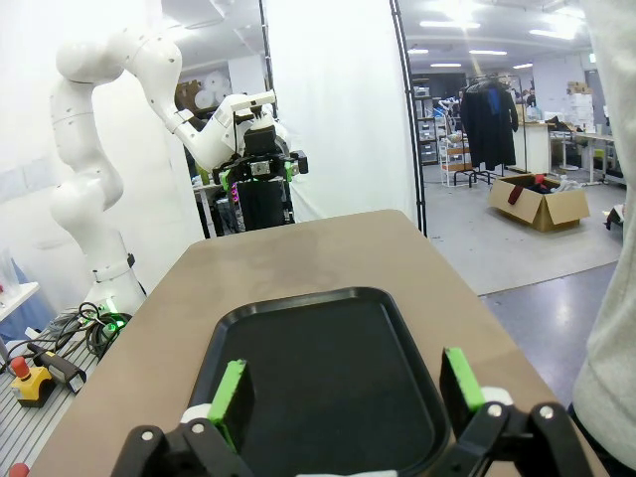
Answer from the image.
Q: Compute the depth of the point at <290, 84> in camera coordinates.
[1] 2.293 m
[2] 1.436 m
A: [1] 2.293 m
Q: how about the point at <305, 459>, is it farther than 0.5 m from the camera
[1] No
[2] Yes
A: [1] No
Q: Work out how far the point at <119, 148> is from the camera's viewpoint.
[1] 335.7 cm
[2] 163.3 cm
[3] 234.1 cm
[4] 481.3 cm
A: [2] 163.3 cm
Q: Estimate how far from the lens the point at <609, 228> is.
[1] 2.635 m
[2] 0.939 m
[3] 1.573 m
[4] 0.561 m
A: [1] 2.635 m
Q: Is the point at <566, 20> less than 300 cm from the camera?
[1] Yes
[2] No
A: [2] No
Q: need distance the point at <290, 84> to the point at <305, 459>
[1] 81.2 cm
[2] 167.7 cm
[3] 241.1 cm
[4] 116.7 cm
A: [3] 241.1 cm
